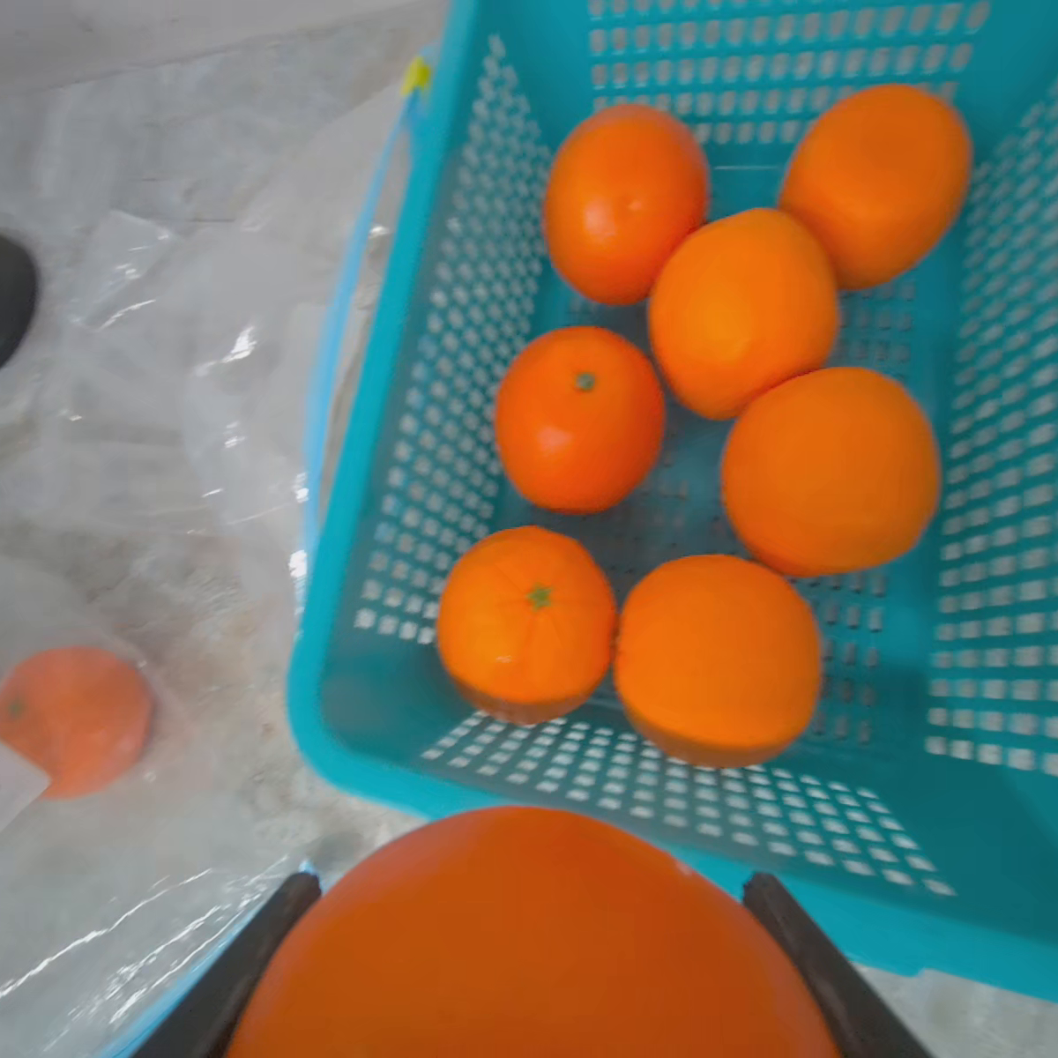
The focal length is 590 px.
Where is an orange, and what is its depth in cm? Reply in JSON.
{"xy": [882, 160], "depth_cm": 24.3}
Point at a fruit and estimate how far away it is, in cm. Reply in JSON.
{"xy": [748, 295], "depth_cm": 24.3}
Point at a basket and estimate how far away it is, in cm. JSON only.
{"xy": [988, 821], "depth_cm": 20.3}
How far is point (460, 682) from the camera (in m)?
0.247
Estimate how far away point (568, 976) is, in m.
0.061
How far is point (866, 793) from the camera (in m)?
0.237
